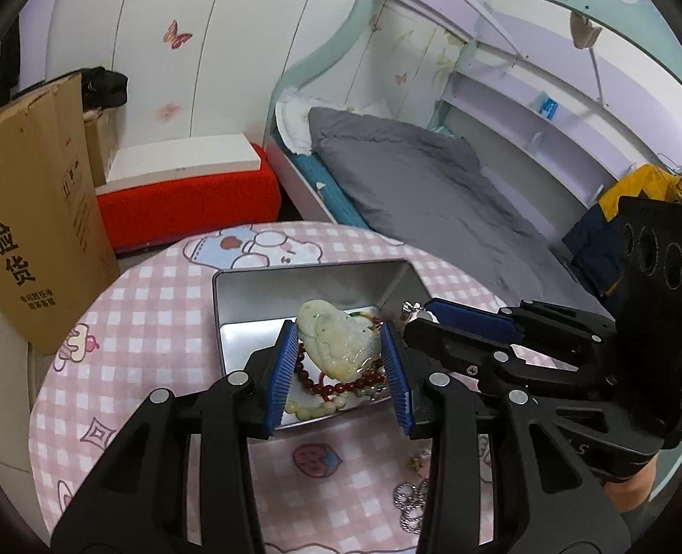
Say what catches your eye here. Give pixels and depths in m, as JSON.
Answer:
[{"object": "pale green jade pendant", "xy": [336, 344], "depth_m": 0.117}, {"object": "pink checked tablecloth", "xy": [163, 298], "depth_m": 0.188}]

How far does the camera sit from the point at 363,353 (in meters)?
0.12

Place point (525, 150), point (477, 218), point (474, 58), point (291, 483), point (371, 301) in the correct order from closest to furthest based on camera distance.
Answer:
point (291, 483) → point (371, 301) → point (477, 218) → point (525, 150) → point (474, 58)

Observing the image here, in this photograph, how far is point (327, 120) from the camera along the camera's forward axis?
984 millimetres

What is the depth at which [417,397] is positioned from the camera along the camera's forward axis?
0.07 metres

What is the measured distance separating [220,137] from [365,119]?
666mm

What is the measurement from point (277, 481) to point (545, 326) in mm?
185

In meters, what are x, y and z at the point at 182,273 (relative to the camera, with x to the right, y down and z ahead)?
(-0.138, -0.001, 0.209)

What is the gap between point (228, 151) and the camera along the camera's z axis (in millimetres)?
955

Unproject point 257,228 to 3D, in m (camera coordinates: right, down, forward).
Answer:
(-0.086, -0.049, 0.268)

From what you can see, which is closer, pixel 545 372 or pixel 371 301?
pixel 545 372

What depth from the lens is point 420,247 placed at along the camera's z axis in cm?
71.6

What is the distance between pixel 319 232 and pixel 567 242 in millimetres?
1225

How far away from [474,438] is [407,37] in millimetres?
1659

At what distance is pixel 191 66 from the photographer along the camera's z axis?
0.72 meters

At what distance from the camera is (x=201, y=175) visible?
86.7cm

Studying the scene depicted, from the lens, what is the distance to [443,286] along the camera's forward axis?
0.30 metres

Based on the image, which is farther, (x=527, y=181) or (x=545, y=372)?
(x=527, y=181)
